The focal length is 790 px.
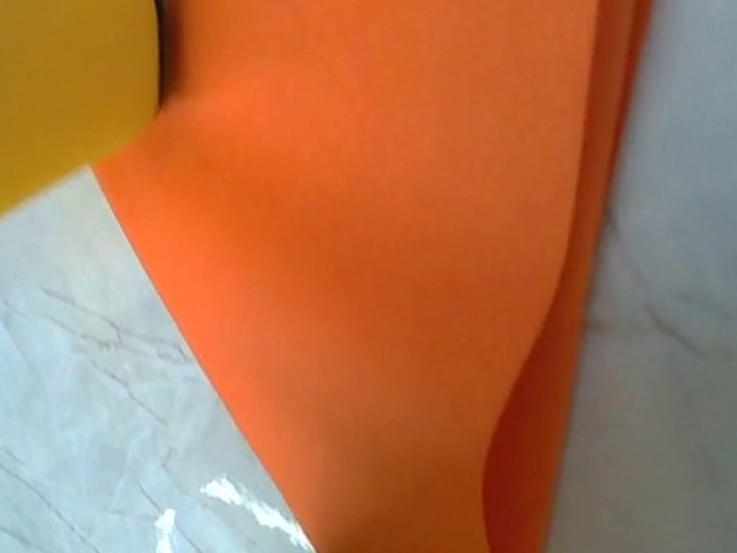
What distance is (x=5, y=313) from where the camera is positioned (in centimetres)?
12.1

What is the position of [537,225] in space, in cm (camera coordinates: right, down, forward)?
(1.3, -0.4, 6.4)

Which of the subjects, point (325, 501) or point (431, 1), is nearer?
point (431, 1)

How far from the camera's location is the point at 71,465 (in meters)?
0.121

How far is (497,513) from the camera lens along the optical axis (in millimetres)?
73

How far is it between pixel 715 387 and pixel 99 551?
10.1 cm

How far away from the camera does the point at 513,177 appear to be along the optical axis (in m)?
0.064

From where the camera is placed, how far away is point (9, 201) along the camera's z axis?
0.069 metres

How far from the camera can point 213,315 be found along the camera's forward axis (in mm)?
90

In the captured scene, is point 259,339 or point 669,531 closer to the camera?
point 669,531

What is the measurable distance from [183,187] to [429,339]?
0.110 feet

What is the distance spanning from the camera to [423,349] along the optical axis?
0.239 ft

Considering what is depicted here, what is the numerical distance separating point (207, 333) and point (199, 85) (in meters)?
0.028

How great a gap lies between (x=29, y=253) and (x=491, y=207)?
0.247 feet

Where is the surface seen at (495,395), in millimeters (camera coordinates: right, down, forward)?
(11, 11, 70)

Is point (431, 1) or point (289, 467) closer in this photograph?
point (431, 1)

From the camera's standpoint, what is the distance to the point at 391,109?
0.068m

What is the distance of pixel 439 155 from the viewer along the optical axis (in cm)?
6.7

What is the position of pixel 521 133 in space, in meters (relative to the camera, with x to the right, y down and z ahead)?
(0.012, -0.011, 0.062)

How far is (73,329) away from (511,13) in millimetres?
77

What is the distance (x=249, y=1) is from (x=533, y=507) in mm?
53
